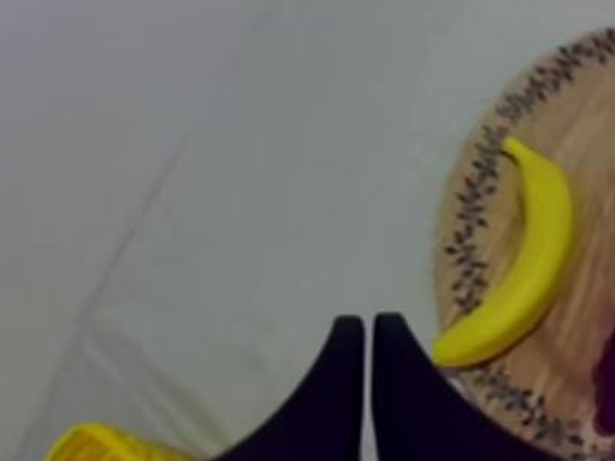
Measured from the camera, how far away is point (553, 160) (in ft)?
1.224

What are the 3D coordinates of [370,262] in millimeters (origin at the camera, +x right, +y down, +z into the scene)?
(46, 23, 424)

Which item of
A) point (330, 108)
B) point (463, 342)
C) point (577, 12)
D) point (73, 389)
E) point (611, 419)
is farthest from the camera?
point (73, 389)

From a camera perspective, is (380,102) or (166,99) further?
(166,99)

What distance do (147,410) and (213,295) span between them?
127 millimetres

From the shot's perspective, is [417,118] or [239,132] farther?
[239,132]

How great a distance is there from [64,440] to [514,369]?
29.9 cm

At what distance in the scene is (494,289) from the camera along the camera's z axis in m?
0.362

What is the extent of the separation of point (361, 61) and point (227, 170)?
15.3cm

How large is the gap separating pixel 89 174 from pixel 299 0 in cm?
26.3

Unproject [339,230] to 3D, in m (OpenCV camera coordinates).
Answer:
(0.024, 0.000, 0.445)

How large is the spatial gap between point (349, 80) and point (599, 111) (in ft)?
0.690

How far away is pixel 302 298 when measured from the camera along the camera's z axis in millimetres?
443

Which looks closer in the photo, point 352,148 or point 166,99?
point 352,148

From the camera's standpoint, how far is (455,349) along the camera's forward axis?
33.0cm

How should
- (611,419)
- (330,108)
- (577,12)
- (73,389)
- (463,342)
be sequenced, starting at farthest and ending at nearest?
(73,389)
(330,108)
(577,12)
(463,342)
(611,419)

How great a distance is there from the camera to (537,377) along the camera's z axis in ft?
1.085

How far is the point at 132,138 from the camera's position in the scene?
1.749ft

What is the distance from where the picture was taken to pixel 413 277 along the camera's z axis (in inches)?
15.86

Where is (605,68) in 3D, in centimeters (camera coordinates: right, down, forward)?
(21.3, -11.8, 37.0)

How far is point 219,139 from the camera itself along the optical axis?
0.539m

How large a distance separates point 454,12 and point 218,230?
0.275m

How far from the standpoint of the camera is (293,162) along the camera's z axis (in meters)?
0.488
